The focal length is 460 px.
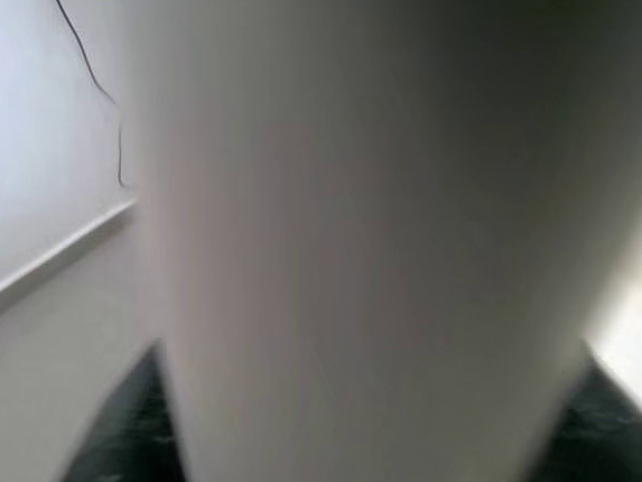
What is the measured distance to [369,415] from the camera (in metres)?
0.067

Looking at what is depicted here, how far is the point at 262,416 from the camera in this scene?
0.074 meters

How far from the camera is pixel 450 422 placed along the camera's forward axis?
2.59 inches

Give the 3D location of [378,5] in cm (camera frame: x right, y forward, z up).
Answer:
(0.8, 6.6, 3.4)

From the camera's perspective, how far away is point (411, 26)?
65mm

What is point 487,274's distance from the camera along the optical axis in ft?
0.211

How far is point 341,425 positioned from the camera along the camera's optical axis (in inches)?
2.67

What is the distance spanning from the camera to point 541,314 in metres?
0.067

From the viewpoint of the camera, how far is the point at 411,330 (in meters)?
0.065

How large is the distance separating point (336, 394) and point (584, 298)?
4.7 centimetres

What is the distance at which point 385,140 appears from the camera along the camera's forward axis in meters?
0.066

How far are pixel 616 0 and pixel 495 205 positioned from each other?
50 millimetres

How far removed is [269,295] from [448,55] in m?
0.047

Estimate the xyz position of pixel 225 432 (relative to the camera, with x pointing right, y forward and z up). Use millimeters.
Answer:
(-17, 78, -34)

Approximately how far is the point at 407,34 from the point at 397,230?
0.093 ft

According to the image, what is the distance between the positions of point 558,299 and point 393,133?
36mm

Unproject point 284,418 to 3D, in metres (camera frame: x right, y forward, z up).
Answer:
(-0.006, 0.071, -0.028)
